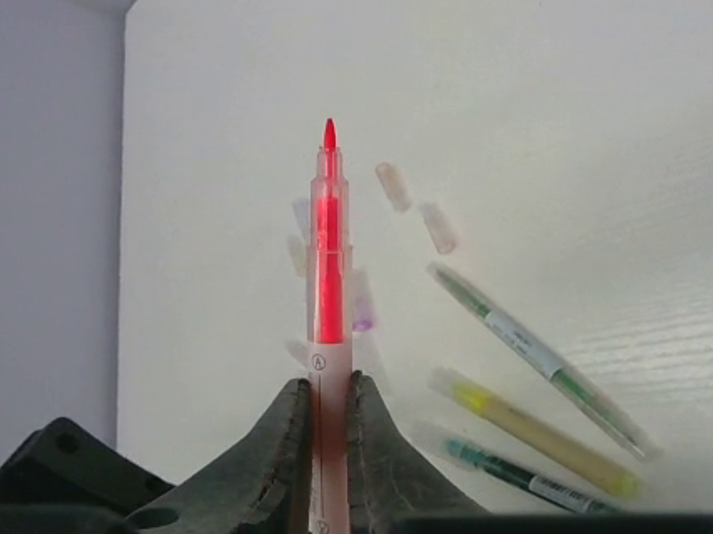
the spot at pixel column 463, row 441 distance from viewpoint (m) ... 0.335
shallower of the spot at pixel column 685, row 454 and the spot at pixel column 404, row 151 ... spot at pixel column 685, row 454
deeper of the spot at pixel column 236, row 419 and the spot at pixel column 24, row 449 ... spot at pixel column 236, row 419
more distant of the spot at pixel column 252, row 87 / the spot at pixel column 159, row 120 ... spot at pixel column 159, row 120
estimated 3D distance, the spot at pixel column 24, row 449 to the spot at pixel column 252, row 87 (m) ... 0.410
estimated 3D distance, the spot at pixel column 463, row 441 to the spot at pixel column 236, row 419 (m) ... 0.242
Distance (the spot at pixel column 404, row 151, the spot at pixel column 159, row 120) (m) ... 0.406
